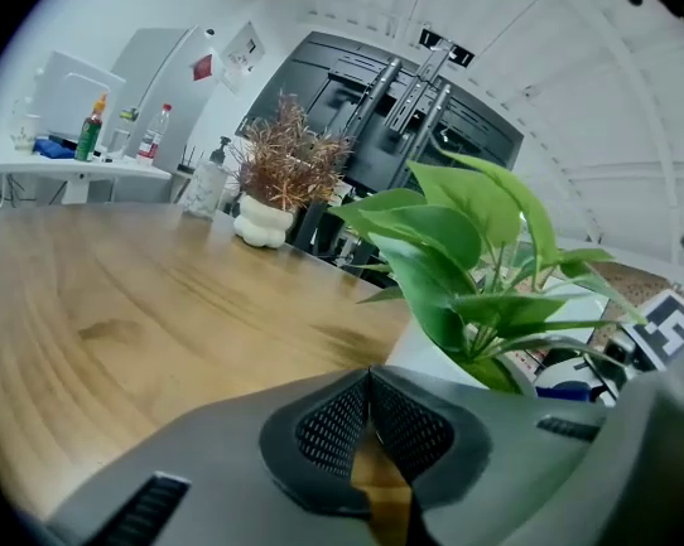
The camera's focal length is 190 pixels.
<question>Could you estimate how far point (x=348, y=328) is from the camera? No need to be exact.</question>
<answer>237 mm</answer>
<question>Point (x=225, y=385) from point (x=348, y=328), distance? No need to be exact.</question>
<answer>158 mm</answer>
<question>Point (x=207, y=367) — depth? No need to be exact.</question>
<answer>108 mm</answer>
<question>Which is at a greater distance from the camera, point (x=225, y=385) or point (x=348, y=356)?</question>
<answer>point (x=348, y=356)</answer>
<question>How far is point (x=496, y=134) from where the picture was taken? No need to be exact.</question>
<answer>592 mm</answer>
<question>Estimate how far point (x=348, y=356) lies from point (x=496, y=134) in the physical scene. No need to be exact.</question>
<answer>1082 mm</answer>
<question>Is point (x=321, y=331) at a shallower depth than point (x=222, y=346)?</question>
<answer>no</answer>
